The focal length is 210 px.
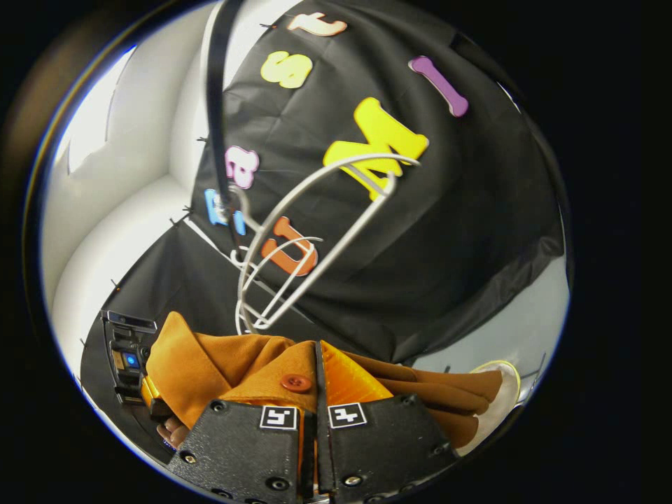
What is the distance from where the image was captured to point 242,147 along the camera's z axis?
72.3cm

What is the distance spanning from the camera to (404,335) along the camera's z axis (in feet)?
3.80

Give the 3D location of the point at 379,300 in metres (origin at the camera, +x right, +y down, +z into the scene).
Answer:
(0.218, 0.262, 0.993)

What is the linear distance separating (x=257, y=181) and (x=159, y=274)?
850mm

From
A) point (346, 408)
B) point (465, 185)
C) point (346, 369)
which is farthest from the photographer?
point (465, 185)

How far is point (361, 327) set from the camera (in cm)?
108.0

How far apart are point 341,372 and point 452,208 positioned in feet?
2.44

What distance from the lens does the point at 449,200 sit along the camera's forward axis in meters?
0.64

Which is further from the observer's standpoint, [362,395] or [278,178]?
[278,178]

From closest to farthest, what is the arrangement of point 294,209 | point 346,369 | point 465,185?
point 346,369 < point 465,185 < point 294,209

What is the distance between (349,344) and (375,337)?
0.523ft

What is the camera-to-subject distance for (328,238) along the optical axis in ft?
2.91

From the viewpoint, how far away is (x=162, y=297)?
0.93m

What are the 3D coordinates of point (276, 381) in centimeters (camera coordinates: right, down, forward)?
(-2.7, 7.2, 8.2)

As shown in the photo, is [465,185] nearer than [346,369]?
No

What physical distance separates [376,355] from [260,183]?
1263 millimetres

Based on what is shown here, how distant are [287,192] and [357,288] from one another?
22.58 inches

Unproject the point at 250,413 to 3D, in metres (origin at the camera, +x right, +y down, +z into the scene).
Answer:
(-0.030, 0.070, 0.052)

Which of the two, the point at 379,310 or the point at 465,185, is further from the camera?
the point at 379,310

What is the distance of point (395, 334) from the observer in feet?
3.79

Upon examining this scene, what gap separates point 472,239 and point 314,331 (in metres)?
0.90

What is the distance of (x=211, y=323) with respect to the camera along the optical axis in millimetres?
981

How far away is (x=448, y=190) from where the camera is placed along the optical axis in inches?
24.03
